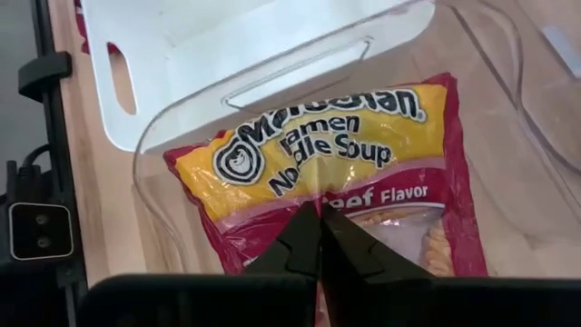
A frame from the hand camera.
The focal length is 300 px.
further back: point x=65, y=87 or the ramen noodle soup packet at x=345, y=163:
Point x=65, y=87
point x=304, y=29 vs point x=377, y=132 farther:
Point x=304, y=29
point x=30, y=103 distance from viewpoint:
0.30m
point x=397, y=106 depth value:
0.11m
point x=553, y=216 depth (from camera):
0.19m
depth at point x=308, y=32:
0.25m
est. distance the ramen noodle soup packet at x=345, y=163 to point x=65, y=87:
0.32m
